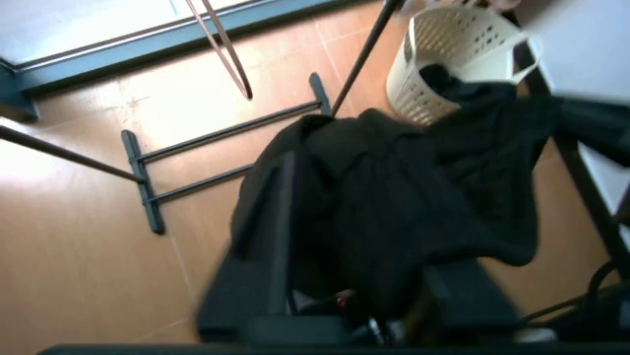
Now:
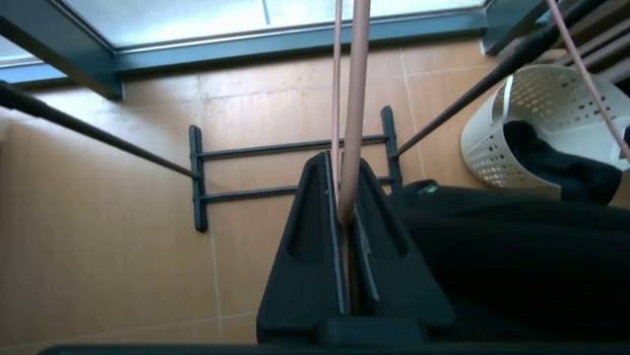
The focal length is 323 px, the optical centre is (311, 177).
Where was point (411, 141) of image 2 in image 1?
[339, 99]
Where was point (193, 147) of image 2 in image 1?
[130, 152]
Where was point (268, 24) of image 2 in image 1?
[177, 15]
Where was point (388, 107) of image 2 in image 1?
[314, 75]
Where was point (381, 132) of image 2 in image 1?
[313, 99]
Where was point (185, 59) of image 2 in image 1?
[99, 64]
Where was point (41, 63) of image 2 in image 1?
out of view
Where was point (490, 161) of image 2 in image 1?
[414, 101]
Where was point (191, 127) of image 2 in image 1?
[123, 133]
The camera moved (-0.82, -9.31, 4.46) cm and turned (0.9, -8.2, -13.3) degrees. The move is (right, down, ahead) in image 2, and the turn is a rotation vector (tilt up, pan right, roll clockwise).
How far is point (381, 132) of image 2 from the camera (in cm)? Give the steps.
Same point in image 1: (313, 99)
Lens distortion: small
With the camera's turn undone = (313, 99) rotated by (-0.9, 8.2, 13.3) degrees = (377, 111)
Shift in y = 111 − 132 = -21 px
Pixels from centre = 111 − 177 = -66 px
Depth = (focal length × move down − pixels from centre × move ahead) / shift = (323 × (-9.31) − (-66) × 4.46) / (-21) = (-3007.13 − (-294.36)) / (-21) = -2712.77 / (-21) = 129.2 cm
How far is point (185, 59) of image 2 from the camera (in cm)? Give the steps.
Same point in image 1: (99, 64)
Lens distortion: small
With the camera's turn undone = (99, 64) rotated by (-0.9, 8.2, 13.3) degrees = (188, 40)
Shift in y = 40 − 59 = -19 px
Pixels from centre = 40 − 177 = -137 px
Depth = (focal length × move down − pixels from centre × move ahead) / shift = (323 × (-9.31) − (-137) × 4.46) / (-19) = (-3007.13 − (-611.02)) / (-19) = -2396.11 / (-19) = 126.1 cm
